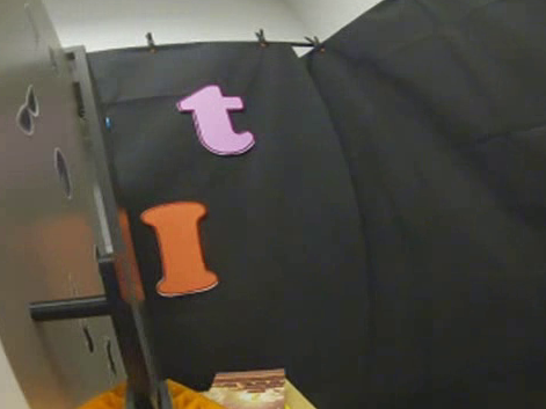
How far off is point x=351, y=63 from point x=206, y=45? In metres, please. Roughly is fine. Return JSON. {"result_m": 0.55}
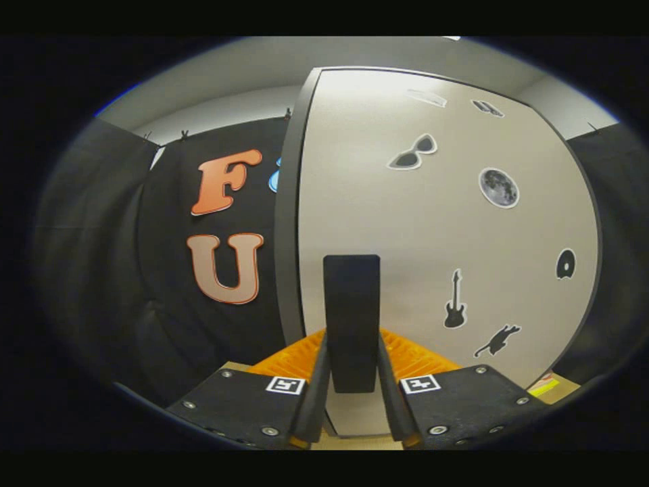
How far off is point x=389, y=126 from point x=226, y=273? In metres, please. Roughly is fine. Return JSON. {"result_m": 0.76}
